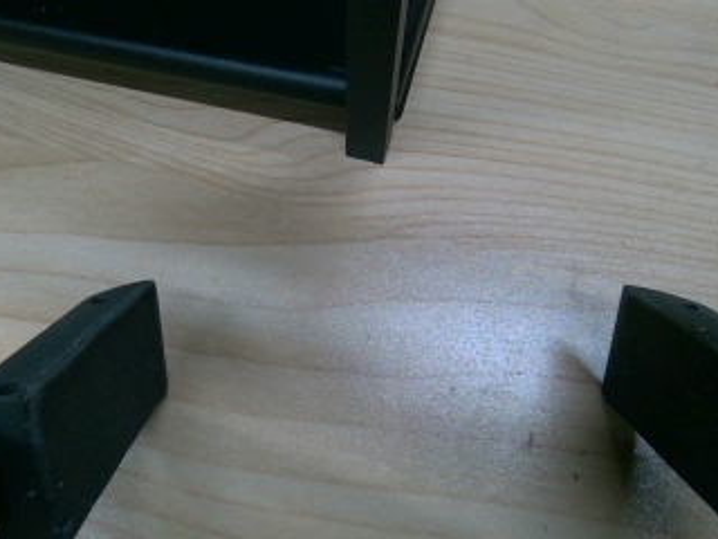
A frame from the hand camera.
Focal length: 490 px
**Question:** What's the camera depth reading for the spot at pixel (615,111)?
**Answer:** 16.8 cm.

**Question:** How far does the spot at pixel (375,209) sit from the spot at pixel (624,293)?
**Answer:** 7.5 cm.

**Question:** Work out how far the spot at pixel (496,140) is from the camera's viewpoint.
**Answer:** 16.1 cm.

